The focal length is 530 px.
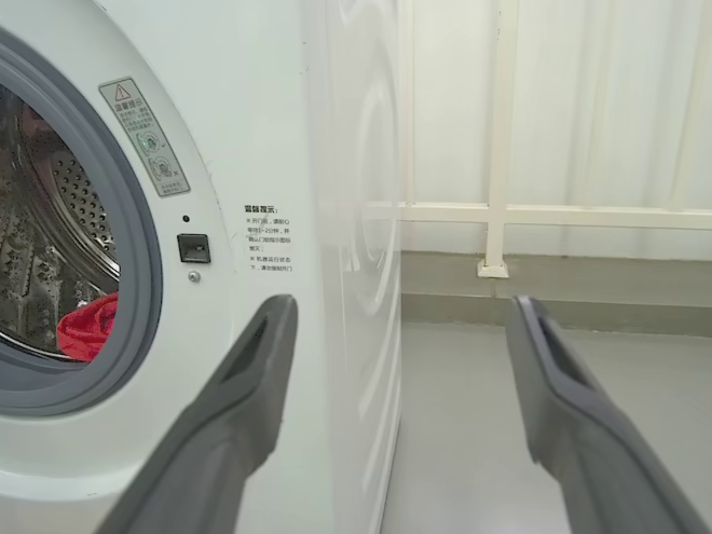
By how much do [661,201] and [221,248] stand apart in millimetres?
1065

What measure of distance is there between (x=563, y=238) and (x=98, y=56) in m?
1.11

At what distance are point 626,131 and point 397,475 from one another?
82.8 centimetres

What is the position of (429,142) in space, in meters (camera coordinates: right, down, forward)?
(0.164, -0.275, 1.146)

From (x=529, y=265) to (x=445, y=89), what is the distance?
45.4cm

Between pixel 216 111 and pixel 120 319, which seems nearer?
pixel 216 111

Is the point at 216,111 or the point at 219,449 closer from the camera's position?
the point at 219,449

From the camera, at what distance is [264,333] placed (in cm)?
9.4

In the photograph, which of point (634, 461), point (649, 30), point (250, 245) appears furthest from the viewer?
point (649, 30)

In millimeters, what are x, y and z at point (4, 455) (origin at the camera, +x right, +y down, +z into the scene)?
(-325, 175, 511)

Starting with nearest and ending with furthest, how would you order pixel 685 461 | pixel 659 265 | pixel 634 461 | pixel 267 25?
1. pixel 634 461
2. pixel 267 25
3. pixel 685 461
4. pixel 659 265

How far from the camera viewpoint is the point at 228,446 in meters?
0.08

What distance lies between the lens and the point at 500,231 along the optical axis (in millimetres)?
1135

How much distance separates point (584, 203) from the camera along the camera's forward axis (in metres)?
1.12

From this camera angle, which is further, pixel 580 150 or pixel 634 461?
pixel 580 150

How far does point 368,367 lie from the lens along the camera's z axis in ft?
1.81

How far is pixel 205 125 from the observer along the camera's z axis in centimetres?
32.7

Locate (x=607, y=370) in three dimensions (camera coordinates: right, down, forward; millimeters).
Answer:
(462, 190, 958)

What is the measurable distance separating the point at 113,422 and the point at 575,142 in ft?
3.30

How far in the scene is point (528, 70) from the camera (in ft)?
3.46

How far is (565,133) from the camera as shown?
43.00 inches

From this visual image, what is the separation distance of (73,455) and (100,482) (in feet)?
0.11

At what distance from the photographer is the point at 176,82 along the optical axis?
319 millimetres
